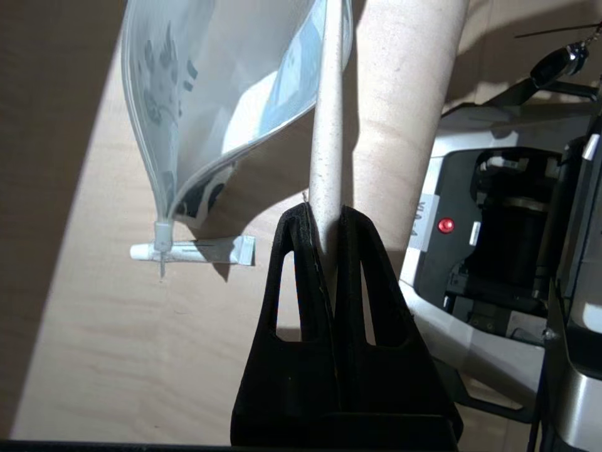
Question: Give me the depth of the small white tube located at (195, 251).
Answer: About 24.0 centimetres.

Question: Estimate the camera's range to pixel (10, 184).
Answer: Maybe 26.2 centimetres.

Question: Tell me if pixel (78, 130) is farther away than pixel (480, 25).
Answer: No

Question: Out of pixel (3, 429) and pixel (570, 88), which is closer in?
Answer: Looks like pixel (3, 429).

Question: Along the viewing direction, how far away is pixel (483, 398)?
Answer: About 73.4 centimetres.

Question: Quick check: how far is the small white tube located at (195, 251) from pixel (483, 398)?
Answer: approx 69.5 centimetres

